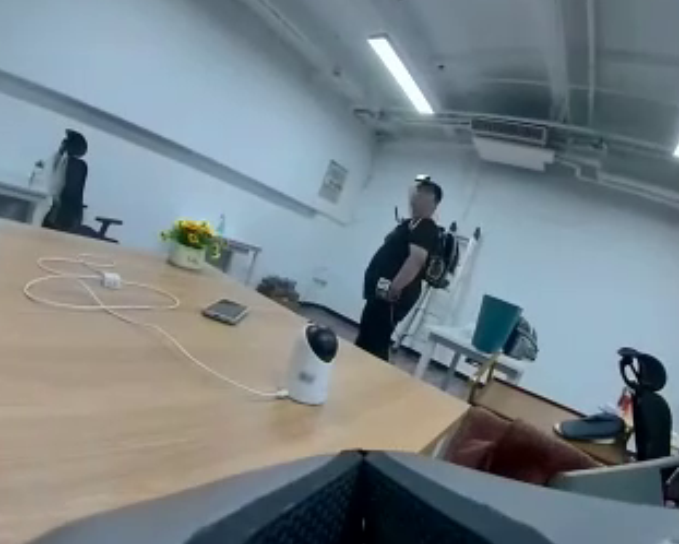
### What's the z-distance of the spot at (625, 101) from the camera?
approx. 2.516m

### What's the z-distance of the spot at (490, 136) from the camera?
approx. 3.466m

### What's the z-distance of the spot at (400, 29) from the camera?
approx. 2.854m

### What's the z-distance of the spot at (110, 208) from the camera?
approx. 2.766m

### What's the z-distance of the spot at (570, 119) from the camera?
approx. 3.095m

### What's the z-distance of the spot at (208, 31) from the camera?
approx. 2.828m

